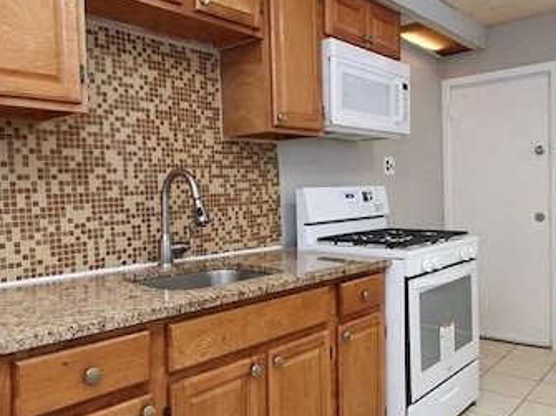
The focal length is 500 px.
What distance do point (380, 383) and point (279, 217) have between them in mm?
946

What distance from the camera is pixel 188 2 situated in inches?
70.7

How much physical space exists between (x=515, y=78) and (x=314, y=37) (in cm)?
194

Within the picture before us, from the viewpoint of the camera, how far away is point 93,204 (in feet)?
6.20

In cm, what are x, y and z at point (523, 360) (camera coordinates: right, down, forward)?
(162, 101, 324)

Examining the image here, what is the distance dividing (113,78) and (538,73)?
9.38 feet

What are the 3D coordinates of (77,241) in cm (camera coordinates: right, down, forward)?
(-72, 12, 185)

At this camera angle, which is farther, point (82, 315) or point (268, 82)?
point (268, 82)

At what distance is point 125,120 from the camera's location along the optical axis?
6.47ft

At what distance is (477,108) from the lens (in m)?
3.67

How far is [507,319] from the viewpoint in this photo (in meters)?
3.62

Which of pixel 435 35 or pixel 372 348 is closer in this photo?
pixel 372 348

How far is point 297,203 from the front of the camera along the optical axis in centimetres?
255

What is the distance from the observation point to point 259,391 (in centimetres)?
161

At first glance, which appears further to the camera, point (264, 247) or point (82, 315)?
point (264, 247)

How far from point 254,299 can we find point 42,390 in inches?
25.1

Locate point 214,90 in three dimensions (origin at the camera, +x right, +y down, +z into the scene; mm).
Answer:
(-284, -540, 2295)

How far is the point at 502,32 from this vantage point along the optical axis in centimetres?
352

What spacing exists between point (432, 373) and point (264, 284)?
109 centimetres

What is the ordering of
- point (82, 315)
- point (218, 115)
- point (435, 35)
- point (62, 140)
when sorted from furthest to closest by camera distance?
point (435, 35) → point (218, 115) → point (62, 140) → point (82, 315)

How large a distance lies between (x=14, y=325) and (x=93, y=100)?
98cm

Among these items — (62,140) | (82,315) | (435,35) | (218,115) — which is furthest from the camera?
(435,35)

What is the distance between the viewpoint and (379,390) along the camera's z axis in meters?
2.10
